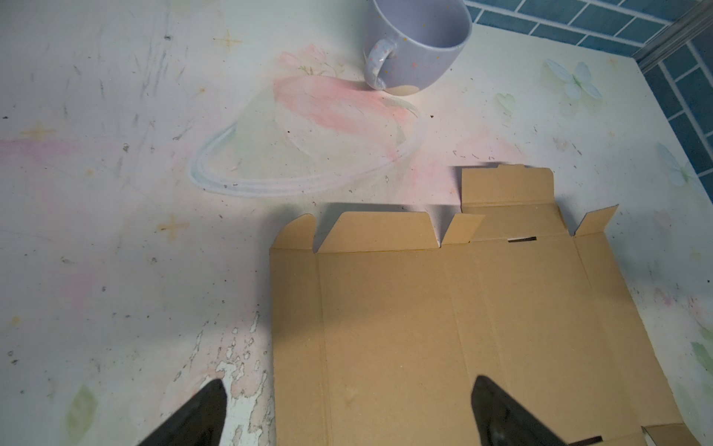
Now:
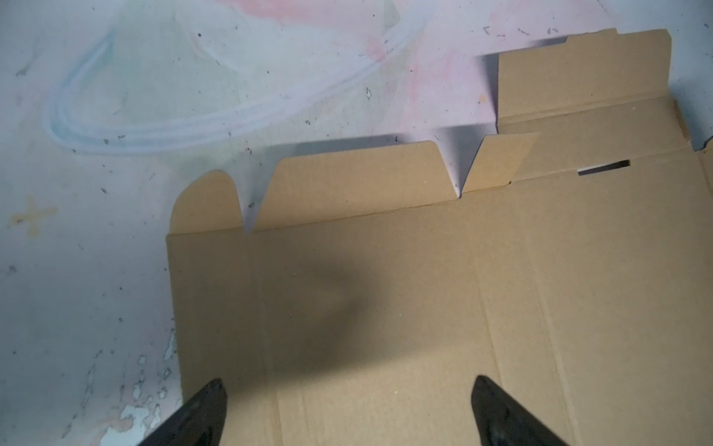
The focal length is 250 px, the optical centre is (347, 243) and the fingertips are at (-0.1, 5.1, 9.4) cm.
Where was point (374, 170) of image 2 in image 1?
[393, 224]
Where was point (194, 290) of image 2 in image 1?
[282, 284]
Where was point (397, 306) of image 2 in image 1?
[402, 310]
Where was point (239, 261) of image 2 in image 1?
[309, 270]
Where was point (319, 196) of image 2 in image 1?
[361, 236]
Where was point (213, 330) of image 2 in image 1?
[291, 311]
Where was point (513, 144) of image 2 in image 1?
[470, 219]
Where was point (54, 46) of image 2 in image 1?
[199, 126]
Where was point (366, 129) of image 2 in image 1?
[385, 200]
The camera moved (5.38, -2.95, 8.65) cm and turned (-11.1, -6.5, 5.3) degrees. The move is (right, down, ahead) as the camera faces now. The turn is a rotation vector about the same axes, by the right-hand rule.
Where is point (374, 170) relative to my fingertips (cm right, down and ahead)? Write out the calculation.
Match in image 1: (393, 224)
Lens distortion: small
With the camera's turn undone = (393, 224) rotated by (11.1, 6.5, -5.3) degrees = (421, 167)
Parallax in x = 421 - 374 = 47 px
Pixels from centre = 421 - 347 = 74 px
Depth = (focal length * move right - pixels from centre * move ahead) / parallax = (250 * 5.38 - 74 * 8.65) / 47 = (1345 - 640.1) / 47 = 704.9 / 47 = 15.0 cm
Right of the camera: about 1.6 cm
Down from the camera: about -4.1 cm
From the fingertips = (right, down, depth) - fingertips = (1.6, -4.1, 15.0) - (-0.1, 5.1, 9.4) = (1.7, -9.2, 5.6) cm
Would closing now pinch that exact spot? no
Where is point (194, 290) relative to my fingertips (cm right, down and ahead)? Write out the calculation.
Match in image 1: (282, 284)
Lens distortion: small
With the camera's turn undone = (282, 284) rotated by (11.1, 6.5, -5.3) degrees = (314, 239)
Parallax in x = 314 - 194 = 120 px
Pixels from centre = 314 - 347 = -33 px
Depth = (focal length * move right - pixels from centre * move ahead) / parallax = (250 * 5.38 - (-33) * 8.65) / 120 = (1345 - (-285.45)) / 120 = 1630.45 / 120 = 13.6 cm
Right of the camera: about -8.3 cm
Down from the camera: about 2.3 cm
From the fingertips = (right, down, depth) - fingertips = (-8.3, 2.3, 13.6) - (-0.1, 5.1, 9.4) = (-8.2, -2.8, 4.2) cm
Would closing now pinch that exact spot? no
